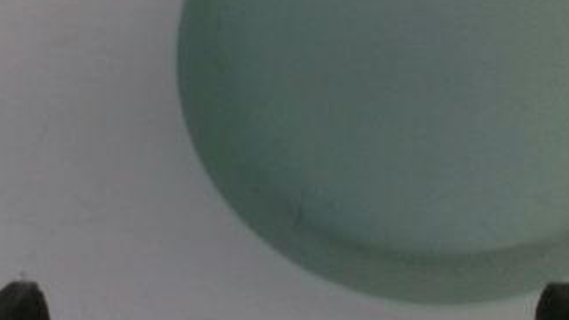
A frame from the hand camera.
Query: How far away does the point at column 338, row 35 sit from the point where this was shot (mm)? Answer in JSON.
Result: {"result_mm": 304}
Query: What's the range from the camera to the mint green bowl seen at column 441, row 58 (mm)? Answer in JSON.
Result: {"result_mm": 301}
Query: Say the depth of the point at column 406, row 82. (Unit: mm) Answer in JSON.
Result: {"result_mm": 300}
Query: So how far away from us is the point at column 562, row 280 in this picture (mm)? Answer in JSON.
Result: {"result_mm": 280}
